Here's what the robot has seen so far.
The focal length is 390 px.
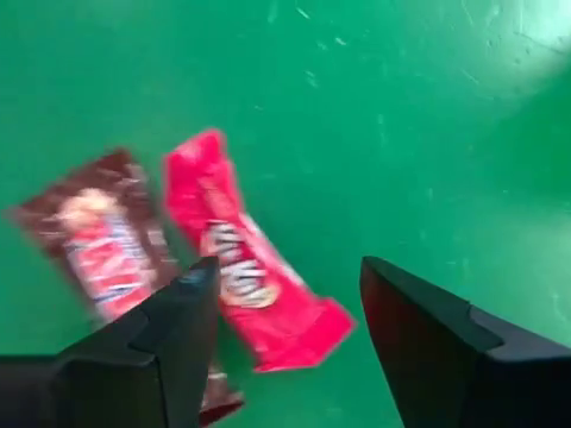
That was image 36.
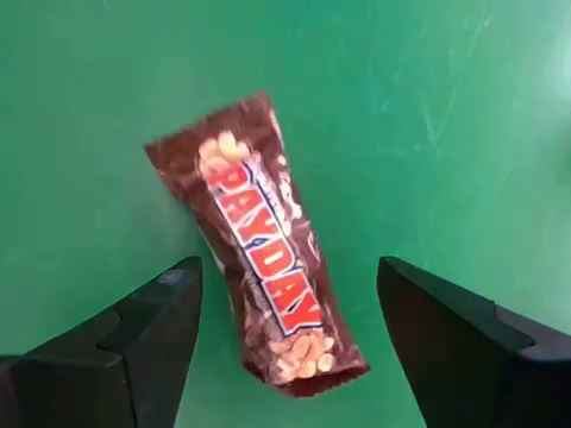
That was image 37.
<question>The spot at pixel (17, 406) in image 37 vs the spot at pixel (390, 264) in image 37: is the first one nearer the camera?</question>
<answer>Yep</answer>
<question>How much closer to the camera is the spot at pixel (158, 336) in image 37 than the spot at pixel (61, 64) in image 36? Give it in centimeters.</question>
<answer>7.9 cm</answer>
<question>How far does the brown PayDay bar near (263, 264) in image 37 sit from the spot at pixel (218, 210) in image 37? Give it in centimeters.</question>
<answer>2.1 cm</answer>
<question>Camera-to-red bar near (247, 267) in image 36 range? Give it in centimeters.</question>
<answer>12.7 cm</answer>
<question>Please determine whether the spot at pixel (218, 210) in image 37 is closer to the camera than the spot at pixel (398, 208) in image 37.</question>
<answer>Yep</answer>
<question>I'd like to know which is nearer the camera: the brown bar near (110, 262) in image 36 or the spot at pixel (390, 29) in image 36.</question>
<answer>The brown bar near (110, 262) in image 36</answer>
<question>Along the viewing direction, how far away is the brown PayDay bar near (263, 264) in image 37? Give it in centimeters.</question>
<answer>11.1 cm</answer>
